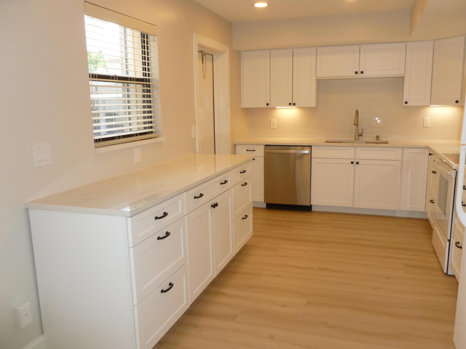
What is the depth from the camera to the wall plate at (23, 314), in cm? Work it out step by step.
Opposite edges: (20, 302), (25, 326)
Actual size across the view ≈ 12.8 cm
Apparent size = √((25 − 20)² + (326 − 302)²) = 25 px
Focal length ≈ 380 px
Distance = focal length × actual size ÷ apparent size = 380 × 12.8 ÷ 25 = 194.6 cm
